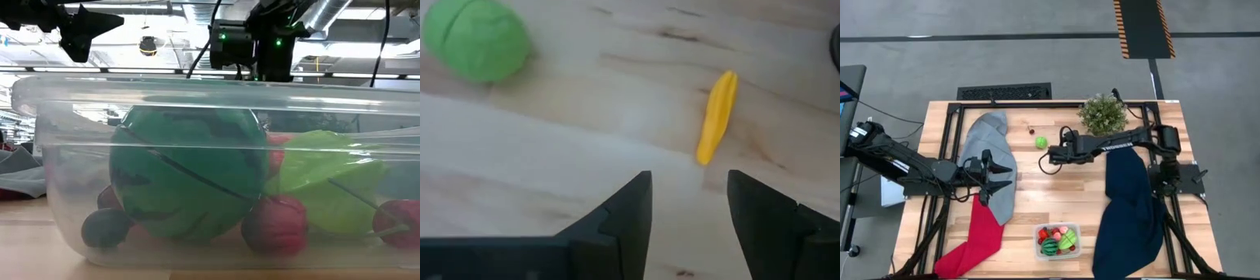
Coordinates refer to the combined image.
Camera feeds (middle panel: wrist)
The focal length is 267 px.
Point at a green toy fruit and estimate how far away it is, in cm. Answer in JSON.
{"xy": [476, 38], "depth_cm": 14.2}
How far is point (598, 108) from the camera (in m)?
0.178
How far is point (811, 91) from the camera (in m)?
0.191
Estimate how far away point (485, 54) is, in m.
0.147
